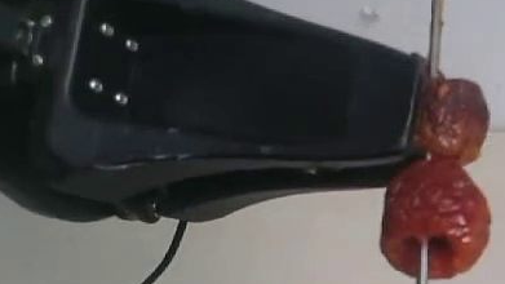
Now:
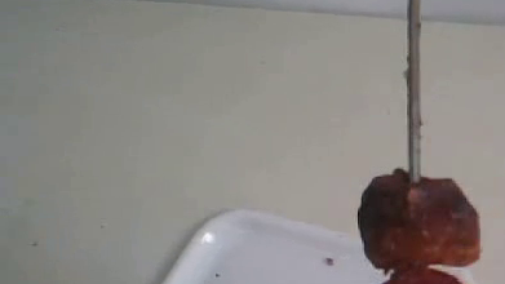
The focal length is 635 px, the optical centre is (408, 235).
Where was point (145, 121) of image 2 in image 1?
[336, 243]
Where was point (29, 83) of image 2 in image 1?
[240, 212]
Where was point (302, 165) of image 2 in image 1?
[482, 282]
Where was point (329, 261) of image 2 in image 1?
out of view
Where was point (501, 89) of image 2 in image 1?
out of view
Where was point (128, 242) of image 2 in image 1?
out of view
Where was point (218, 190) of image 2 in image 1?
out of view
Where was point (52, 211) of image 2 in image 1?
out of view
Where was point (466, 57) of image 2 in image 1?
out of view
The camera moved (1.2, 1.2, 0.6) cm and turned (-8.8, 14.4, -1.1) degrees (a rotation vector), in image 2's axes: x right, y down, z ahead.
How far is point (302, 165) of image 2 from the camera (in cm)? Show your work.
In image 1: (482, 282)
Lens distortion: small
With the camera's turn undone = (482, 282) rotated by (8.8, -14.4, 1.1) degrees = (321, 184)
Parallax in x = 321 - 302 = 19 px
Pixels from centre = 321 - 408 = -87 px
Depth = (focal length * move right - pixels from centre * move ahead) / parallax = (635 * 1.2 - (-87) * 0.6) / 19 = (762 - (-52.2)) / 19 = 814.2 / 19 = 42.9 cm
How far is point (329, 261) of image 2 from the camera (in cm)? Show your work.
In image 1: out of view, so can't triangulate
Estimated depth ≈ 38.1 cm
